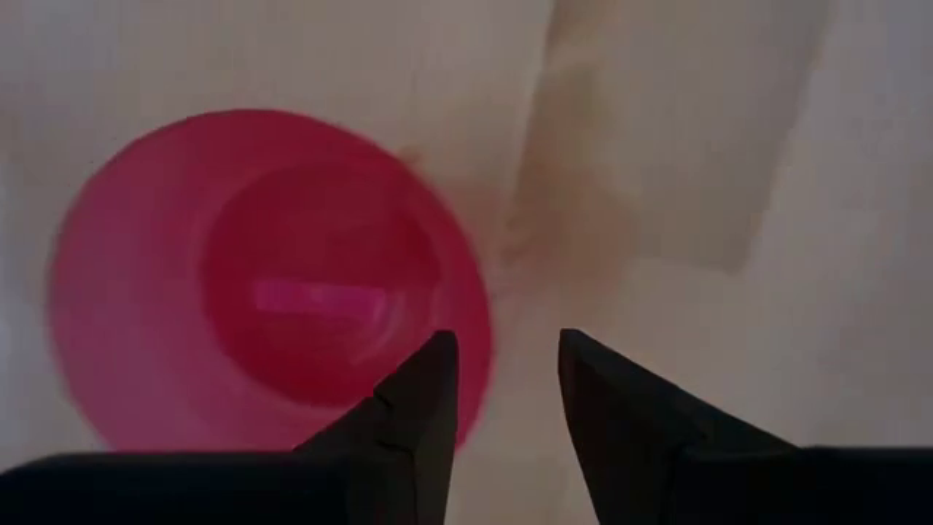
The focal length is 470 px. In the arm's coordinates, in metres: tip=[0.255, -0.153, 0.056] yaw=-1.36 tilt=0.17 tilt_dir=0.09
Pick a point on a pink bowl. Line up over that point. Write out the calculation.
Pink bowl: at (264, 264)
Going straight down, the gripper lands at: (494, 285)
Gap right in the image ~ -0.085 m
Gap up in the image ~ 0.009 m
Image right, in the arm's axes = (cos(yaw), sin(yaw)) = (cos(-1.36), sin(-1.36)) = (0.209, -0.978)
Image up, in the arm's axes = (-sin(yaw), cos(yaw)) = (0.978, 0.209)
Move = gap right * image right + gap up * image up = -0.085 * (0.209, -0.978) + 0.009 * (0.978, 0.209) = (-0.009, 0.085) m
Target = tip + move = (0.255, -0.153) + (-0.009, 0.085) = (0.246, -0.068) m
Length of the move = sqrt((-0.009)**2 + 0.085**2) = 0.085 m
Lined up to begin with (within 0.02 m)? 0.085 >= 0.02, so no
